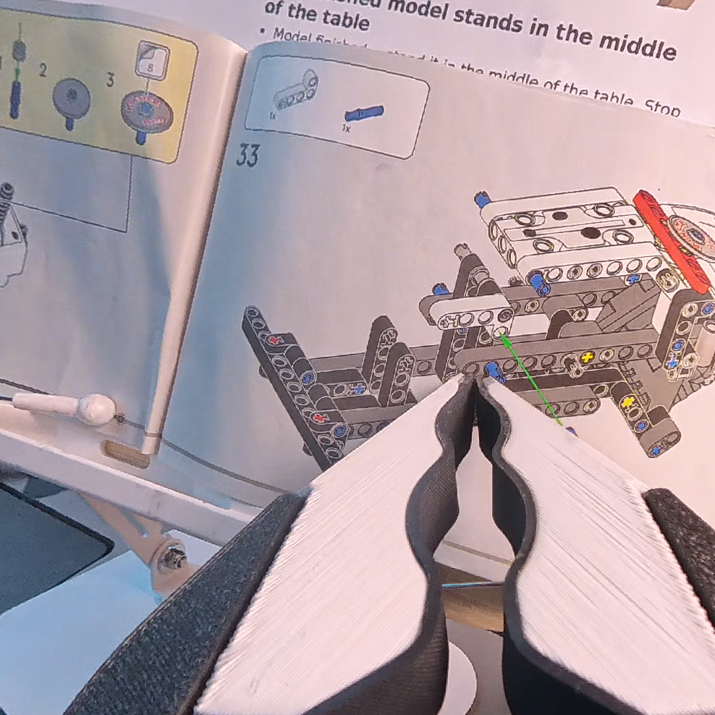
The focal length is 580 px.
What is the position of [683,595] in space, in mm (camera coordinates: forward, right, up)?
(67, 43, -31)

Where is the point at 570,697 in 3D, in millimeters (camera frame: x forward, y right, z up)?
(59, 24, -39)

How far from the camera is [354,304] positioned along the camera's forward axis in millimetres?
166

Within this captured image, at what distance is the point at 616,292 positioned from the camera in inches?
5.60

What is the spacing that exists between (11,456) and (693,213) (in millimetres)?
209

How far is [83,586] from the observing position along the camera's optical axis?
0.36m

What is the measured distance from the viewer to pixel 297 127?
0.18 metres

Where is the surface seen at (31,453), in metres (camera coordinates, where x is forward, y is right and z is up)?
(0.200, -0.095, -0.031)

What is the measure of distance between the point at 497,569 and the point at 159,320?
0.415 feet

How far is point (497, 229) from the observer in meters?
0.15

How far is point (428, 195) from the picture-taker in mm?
160

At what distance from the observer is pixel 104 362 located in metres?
0.21

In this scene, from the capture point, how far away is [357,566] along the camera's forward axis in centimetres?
8.1

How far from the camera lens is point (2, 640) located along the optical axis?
0.33m
